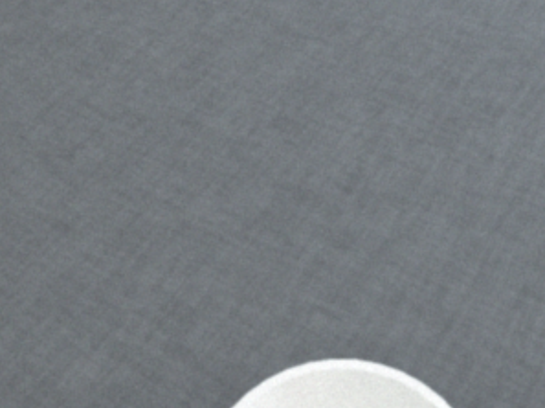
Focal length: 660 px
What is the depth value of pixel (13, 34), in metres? 0.41 m
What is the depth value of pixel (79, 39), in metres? 0.40 m
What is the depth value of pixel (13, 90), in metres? 0.37 m
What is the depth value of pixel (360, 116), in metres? 0.33 m
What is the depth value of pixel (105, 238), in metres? 0.30 m
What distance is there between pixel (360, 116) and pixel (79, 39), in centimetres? 17 cm
